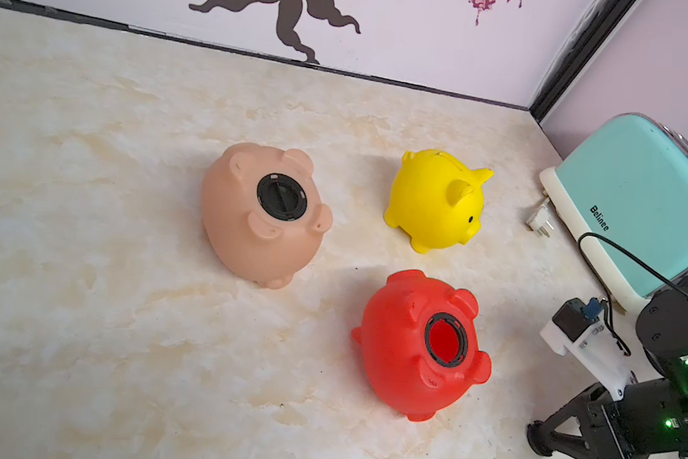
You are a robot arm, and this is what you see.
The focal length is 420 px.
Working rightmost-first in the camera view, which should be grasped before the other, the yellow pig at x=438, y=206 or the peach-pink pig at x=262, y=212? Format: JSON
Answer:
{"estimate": "the yellow pig"}
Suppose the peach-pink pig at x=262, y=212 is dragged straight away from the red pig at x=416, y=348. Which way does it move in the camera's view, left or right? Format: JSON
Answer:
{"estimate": "left"}
